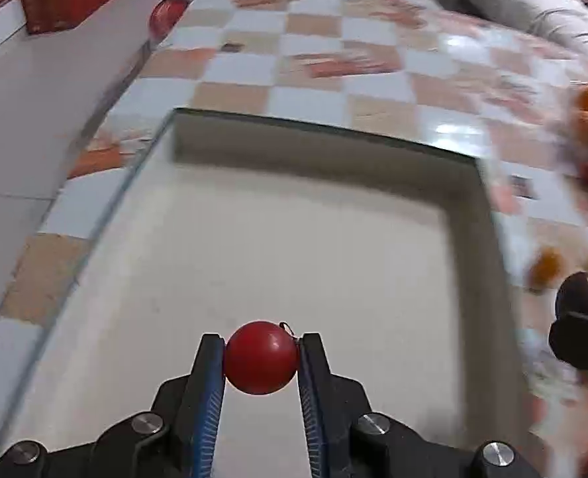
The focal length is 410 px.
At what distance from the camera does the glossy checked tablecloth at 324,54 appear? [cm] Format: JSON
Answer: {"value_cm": 39.5}
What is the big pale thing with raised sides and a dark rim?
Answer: It's a shallow, open tray or box.
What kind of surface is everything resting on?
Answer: A table with a checked covering.
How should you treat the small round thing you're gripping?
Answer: I should hold it gently but securely, so that it's neither squashed nor dropped, and lower it before letting go.
